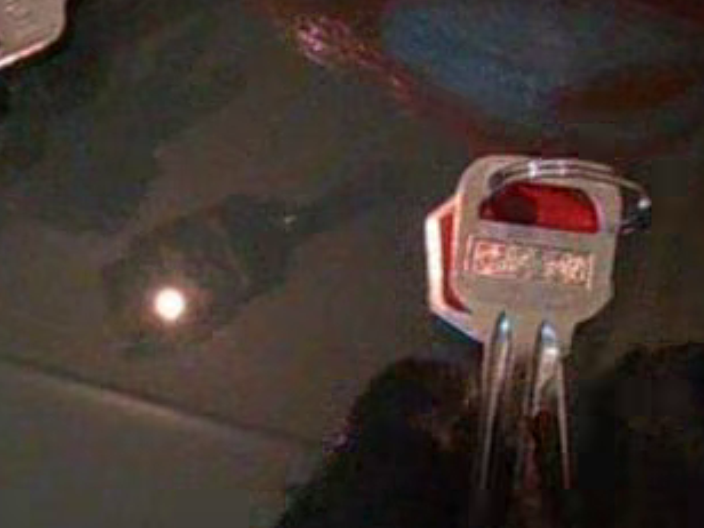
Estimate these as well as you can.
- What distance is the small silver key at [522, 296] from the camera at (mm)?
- 106 millimetres
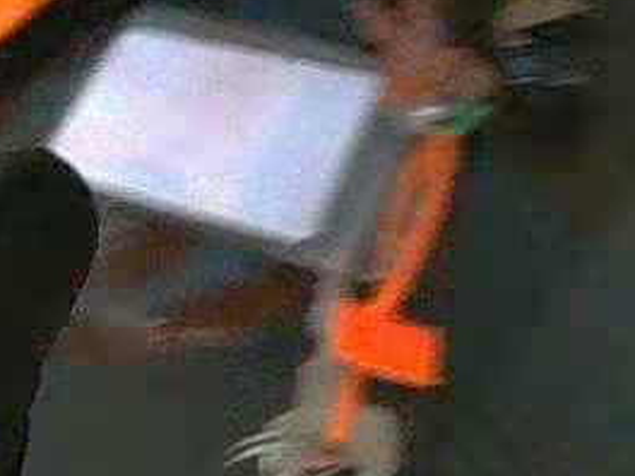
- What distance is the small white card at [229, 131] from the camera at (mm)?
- 262 millimetres
